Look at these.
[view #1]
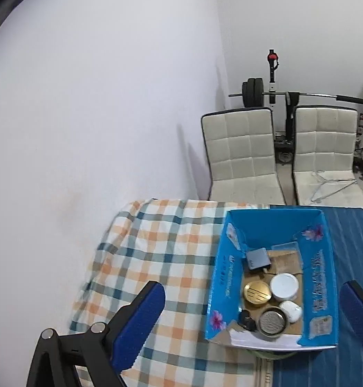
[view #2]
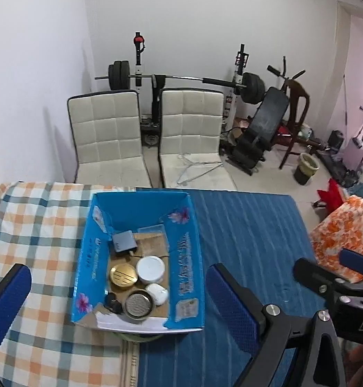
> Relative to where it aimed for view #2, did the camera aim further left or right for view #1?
left
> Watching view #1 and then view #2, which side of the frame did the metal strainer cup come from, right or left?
right
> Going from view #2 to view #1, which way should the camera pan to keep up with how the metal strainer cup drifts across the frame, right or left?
right
